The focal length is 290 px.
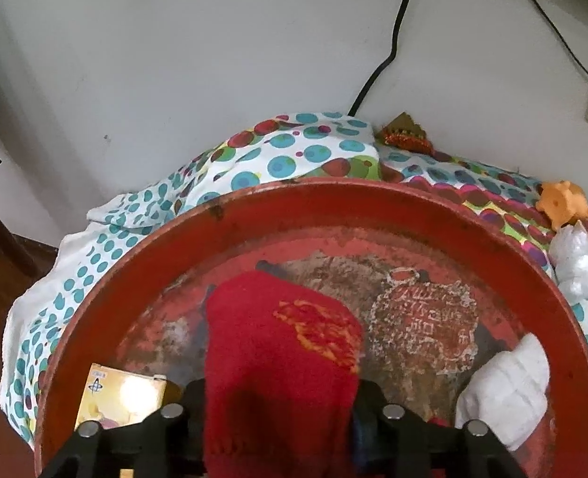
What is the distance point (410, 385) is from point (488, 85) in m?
0.31

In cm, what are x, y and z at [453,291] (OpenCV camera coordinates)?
(11.0, 3.2, 17.4)

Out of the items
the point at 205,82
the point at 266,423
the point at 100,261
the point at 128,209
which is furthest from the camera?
the point at 128,209

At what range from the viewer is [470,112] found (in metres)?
0.26

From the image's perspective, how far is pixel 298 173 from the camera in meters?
0.24

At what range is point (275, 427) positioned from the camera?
0.07 m

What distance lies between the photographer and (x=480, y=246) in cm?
16.9

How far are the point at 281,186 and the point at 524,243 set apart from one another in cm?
21.7

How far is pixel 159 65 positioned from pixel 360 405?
444mm

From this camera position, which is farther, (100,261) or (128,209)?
(128,209)

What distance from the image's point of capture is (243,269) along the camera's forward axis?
195mm

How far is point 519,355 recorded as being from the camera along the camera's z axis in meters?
0.11

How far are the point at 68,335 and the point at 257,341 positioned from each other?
5.03 inches

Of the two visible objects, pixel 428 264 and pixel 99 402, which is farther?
pixel 428 264

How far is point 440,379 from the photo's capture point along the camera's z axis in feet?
0.44

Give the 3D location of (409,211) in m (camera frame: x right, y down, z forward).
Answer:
(0.081, -0.021, 0.192)

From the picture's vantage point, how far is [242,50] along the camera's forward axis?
0.963 feet

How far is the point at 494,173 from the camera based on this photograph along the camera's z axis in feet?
0.91

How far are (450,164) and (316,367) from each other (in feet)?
0.95

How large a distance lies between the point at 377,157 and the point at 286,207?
0.375 feet

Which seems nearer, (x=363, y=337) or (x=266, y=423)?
(x=266, y=423)

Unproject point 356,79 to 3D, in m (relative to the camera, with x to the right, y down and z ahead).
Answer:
(0.071, -0.182, 0.287)

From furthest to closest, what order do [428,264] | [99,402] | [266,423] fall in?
[428,264] → [99,402] → [266,423]
